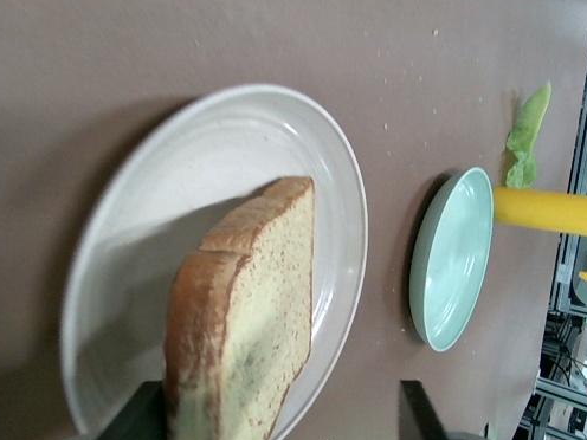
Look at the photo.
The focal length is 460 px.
the beige plate @ x=166, y=193 z distance from camera ... 19.2 cm
camera-nearest of the spot at x=526, y=316 and the bread @ x=245, y=325 ... the bread @ x=245, y=325
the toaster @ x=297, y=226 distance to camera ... not in the image
